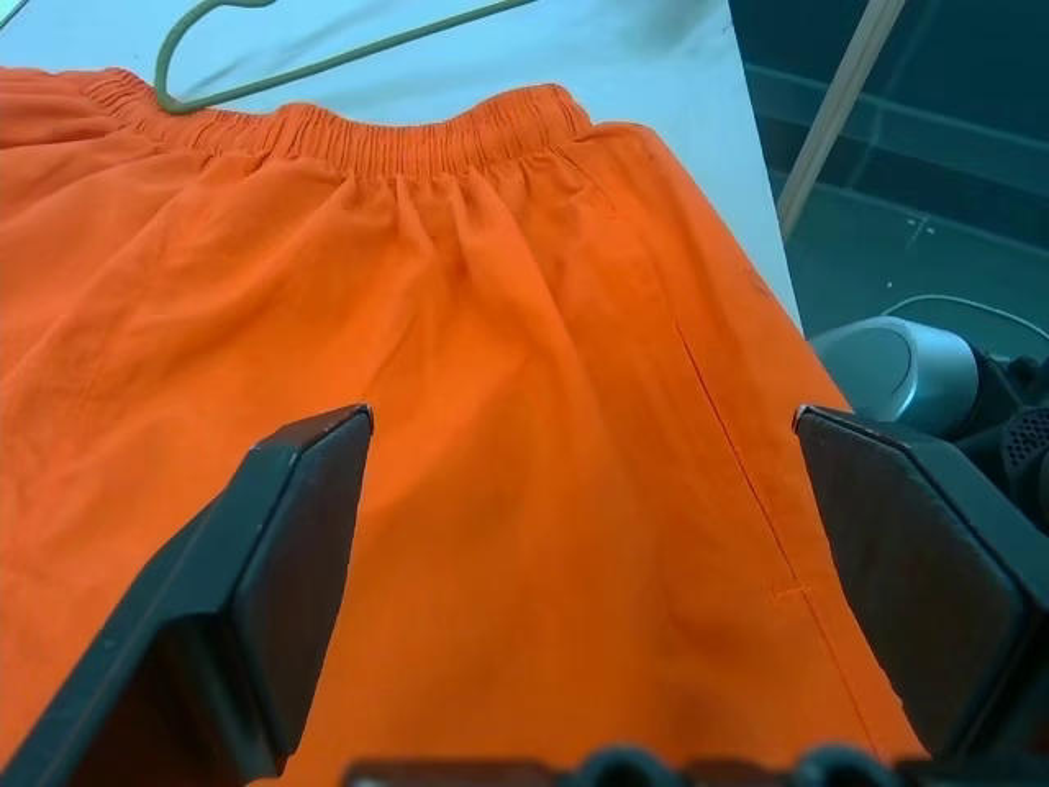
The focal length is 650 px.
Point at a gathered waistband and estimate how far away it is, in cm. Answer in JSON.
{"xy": [522, 122], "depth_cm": 27.5}
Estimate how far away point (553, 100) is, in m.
0.277
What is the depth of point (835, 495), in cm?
9.4
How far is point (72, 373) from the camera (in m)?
0.211
